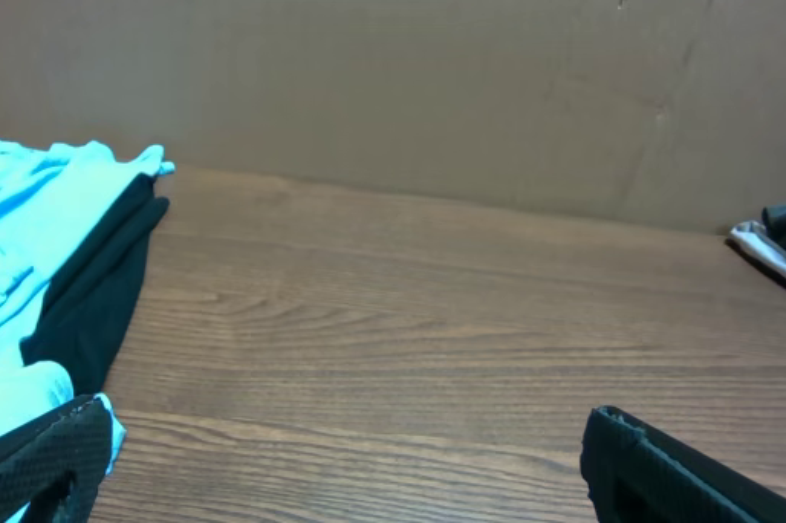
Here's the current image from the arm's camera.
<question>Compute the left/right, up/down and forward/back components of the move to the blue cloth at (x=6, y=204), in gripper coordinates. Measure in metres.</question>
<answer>left by 0.290, down by 0.076, forward by 0.318</answer>
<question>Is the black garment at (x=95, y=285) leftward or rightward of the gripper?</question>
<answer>left</answer>
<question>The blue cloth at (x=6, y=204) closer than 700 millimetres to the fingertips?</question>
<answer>yes</answer>
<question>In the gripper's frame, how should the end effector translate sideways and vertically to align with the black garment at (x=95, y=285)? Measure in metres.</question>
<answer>left by 0.190, down by 0.113</answer>
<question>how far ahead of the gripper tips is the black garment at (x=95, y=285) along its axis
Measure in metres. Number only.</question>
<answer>0.246</answer>
